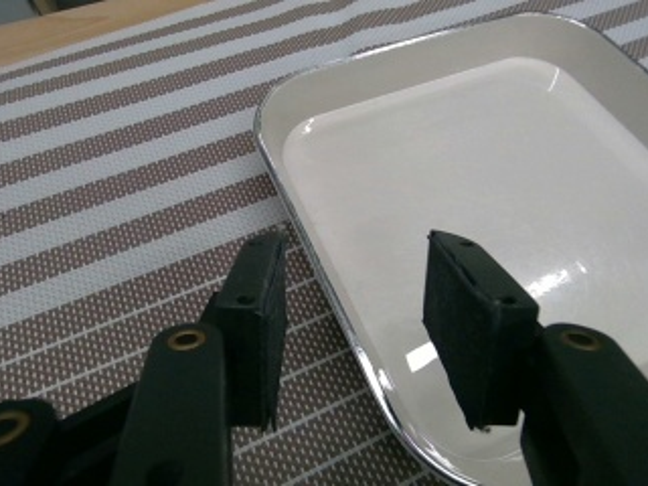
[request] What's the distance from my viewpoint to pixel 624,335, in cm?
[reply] About 13.3 cm
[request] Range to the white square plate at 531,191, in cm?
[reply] About 16.0 cm
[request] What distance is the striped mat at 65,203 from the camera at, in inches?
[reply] About 6.0 in
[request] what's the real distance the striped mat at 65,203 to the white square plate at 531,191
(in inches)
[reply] About 6.6 in
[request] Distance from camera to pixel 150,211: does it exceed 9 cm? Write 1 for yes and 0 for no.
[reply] 1
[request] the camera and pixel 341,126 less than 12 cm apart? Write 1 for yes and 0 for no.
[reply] 0
